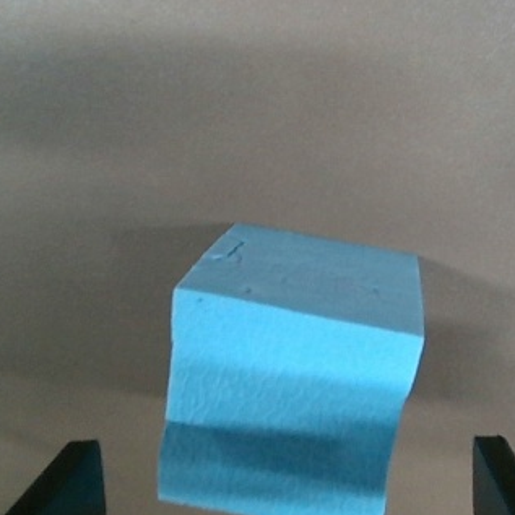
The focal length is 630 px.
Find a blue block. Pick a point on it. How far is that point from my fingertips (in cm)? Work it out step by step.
Where the fingertips would meet: at (289, 452), depth ≈ 16.4 cm
Blue block: at (296, 327), depth ≈ 13.7 cm
Ahead = object depth - fingertip depth = 13.7 - 16.4 = -2.7 cm
Right of the fingertips ≈ 0.3 cm
Down from the fingertips ≈ -3.7 cm
Distance = sqrt(ahead^2 + right^2 + down^2) = sqrt((-2.7)^2 + 0.3^2 + (-3.7)^2) = 4.6 cm
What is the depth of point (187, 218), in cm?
20.1
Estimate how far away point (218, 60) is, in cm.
18.7
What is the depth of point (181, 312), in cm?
13.9
